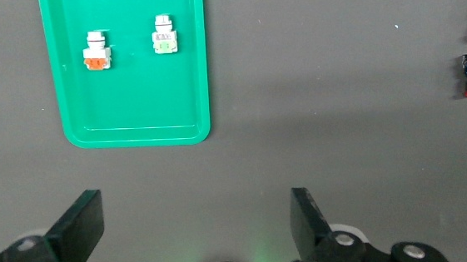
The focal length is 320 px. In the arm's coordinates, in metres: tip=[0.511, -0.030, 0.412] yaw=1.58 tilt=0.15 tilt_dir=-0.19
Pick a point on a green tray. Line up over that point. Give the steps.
Green tray: pixel (147, 101)
Going straight down, the gripper lands at: (219, 67)
Offset right in the image ≈ -0.132 m
Offset up in the image ≈ -0.058 m
Image right, in the arm's axes = (cos(yaw), sin(yaw)) = (cos(1.58), sin(1.58)) = (-0.009, 1.000)
Image up, in the arm's axes = (-sin(yaw), cos(yaw)) = (-1.000, -0.009)
Move = offset right × image right + offset up × image up = -0.132 × (-0.009, 1.000) + (-0.058) × (-1.000, -0.009) = (0.059, -0.131) m
Target = tip + move = (0.511, -0.030) + (0.059, -0.131) = (0.570, -0.161) m
Distance to move = √(0.059² + (-0.131)²) = 0.144 m
Lined up before moving (within 0.02 m)? 0.144 ≥ 0.02, so no
